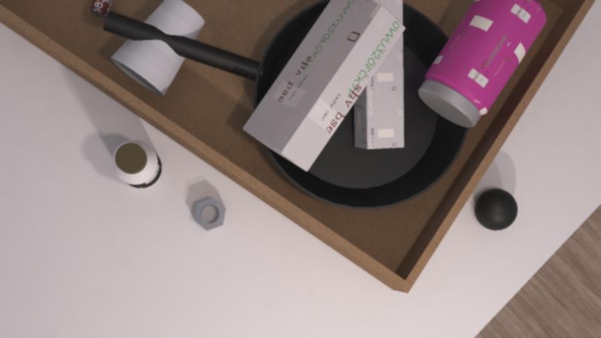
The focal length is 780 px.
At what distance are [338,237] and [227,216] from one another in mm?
139

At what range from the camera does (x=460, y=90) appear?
78.4cm

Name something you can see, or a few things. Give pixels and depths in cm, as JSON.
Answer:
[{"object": "cup", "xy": [157, 52], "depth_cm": 81.3}, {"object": "jar", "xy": [481, 58], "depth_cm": 78.4}, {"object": "nut", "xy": [202, 206], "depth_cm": 84.9}, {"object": "box", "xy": [324, 79], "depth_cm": 75.4}]

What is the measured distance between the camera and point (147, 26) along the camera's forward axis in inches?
32.02

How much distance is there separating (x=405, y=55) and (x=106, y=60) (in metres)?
0.340

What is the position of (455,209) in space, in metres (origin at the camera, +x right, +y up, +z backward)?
(0.163, -0.043, -0.814)

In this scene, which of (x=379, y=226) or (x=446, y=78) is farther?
(x=379, y=226)

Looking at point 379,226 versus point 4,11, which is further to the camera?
point 379,226

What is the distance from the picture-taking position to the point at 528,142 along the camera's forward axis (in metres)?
0.907

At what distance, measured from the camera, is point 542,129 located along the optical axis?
2.987 feet

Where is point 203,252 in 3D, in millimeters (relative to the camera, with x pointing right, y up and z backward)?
(-107, -93, -861)

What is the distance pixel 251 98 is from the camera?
881mm

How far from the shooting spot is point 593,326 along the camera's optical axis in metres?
1.625

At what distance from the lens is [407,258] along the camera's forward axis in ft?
2.822

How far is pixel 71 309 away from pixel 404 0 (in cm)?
51.4

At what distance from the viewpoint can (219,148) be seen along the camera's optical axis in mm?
872

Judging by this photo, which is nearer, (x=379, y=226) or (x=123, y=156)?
(x=123, y=156)

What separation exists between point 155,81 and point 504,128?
0.374 metres
